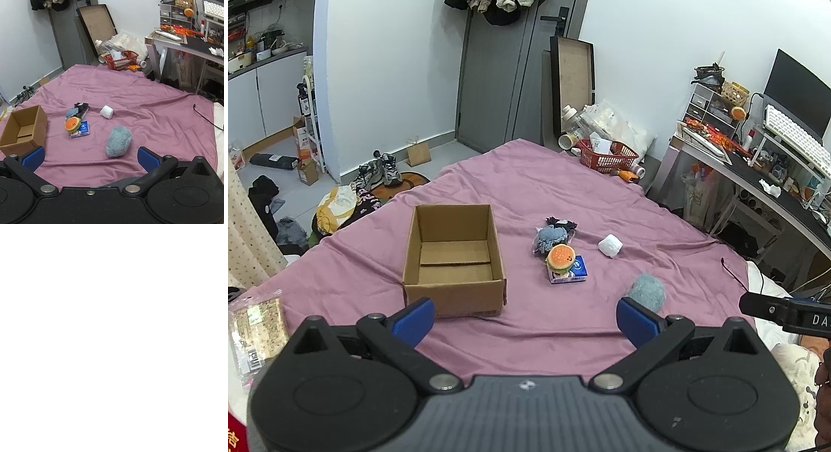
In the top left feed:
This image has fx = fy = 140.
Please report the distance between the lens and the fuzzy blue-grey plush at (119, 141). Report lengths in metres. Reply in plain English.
From the viewpoint of this photo, the fuzzy blue-grey plush at (119, 141) is 0.397 m away.
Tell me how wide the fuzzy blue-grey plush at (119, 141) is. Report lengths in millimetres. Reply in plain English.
The true width of the fuzzy blue-grey plush at (119, 141) is 65 mm.
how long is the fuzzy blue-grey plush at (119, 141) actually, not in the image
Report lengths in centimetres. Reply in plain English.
Lengthwise, the fuzzy blue-grey plush at (119, 141) comes in at around 9.9 cm.
